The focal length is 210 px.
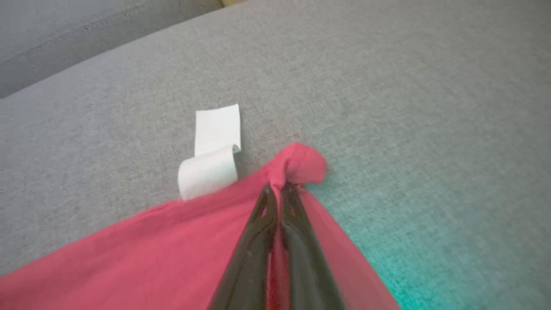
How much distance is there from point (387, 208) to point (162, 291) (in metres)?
0.100

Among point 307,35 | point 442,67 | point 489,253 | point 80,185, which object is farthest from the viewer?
point 307,35

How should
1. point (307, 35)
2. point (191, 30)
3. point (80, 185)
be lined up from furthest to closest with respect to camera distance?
point (191, 30) → point (307, 35) → point (80, 185)

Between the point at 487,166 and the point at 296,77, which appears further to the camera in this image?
the point at 296,77

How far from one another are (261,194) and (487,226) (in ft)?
0.329

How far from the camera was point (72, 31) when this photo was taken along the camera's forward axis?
267mm

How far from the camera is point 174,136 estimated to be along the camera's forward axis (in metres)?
0.119

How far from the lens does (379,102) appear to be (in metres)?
0.120

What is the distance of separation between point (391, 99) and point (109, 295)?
0.165 metres

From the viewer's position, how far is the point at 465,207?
93 millimetres

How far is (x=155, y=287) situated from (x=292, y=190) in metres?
0.067

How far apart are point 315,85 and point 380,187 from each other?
0.234 ft

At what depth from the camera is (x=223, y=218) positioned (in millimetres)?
94

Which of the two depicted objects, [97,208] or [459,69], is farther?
[459,69]

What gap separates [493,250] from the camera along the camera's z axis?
86 millimetres

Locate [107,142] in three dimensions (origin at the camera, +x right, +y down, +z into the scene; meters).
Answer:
(-0.098, -0.017, 0.121)

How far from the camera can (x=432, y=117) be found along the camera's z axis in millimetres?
114

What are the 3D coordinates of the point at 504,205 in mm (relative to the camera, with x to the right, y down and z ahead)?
(105, 15, 93)

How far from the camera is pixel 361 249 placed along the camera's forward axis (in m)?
0.088

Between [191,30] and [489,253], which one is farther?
[191,30]

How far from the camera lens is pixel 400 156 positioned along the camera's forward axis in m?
0.105

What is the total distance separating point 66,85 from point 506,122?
29.4cm

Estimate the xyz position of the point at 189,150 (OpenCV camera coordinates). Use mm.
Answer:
(-46, -11, 113)
